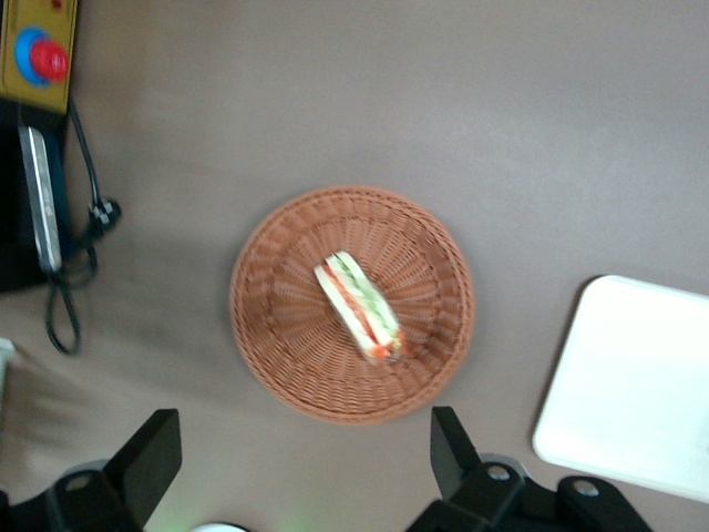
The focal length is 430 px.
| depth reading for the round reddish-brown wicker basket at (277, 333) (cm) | 57 |
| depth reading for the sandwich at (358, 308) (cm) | 47 |
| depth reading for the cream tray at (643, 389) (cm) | 56 |
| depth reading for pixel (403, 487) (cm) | 61 |
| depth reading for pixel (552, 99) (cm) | 52 |
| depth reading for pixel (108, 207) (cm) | 56 |
